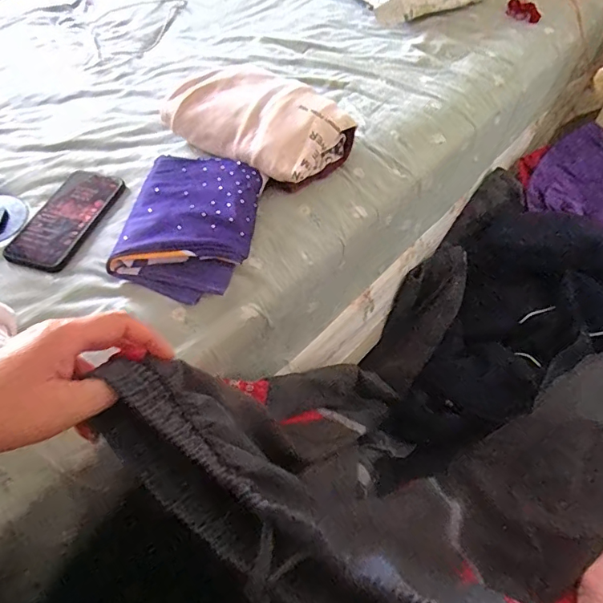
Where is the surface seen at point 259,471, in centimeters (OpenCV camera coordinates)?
(-3.1, 12.3, 34.2)

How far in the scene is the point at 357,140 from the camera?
0.703 metres

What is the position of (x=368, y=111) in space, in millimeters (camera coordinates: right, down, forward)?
(109, -311, 767)

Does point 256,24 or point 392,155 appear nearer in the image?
point 392,155

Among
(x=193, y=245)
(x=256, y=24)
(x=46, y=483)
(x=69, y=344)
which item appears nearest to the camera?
(x=69, y=344)

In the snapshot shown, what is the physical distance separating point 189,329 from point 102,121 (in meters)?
0.423

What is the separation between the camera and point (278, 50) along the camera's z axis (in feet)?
2.918

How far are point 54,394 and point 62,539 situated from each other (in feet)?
0.837

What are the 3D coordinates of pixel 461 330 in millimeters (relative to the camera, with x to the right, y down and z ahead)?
(287, 52, 842)

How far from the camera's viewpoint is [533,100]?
95.1 cm

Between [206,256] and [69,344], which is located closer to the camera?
[69,344]

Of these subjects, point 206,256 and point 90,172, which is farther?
point 90,172

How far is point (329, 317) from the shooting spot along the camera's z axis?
27.91 inches

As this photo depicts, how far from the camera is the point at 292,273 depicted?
0.584 meters

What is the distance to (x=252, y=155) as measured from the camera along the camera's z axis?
2.026 ft

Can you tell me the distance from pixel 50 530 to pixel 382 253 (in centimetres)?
55.9

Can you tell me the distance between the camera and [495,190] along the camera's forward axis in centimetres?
90.9

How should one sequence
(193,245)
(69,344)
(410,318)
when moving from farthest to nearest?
(410,318)
(193,245)
(69,344)

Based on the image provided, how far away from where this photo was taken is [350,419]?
0.730 m

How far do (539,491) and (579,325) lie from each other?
28.4 cm

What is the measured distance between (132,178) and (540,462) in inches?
28.74

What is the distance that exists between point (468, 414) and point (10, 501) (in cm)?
64.0

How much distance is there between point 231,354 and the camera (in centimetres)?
54.4
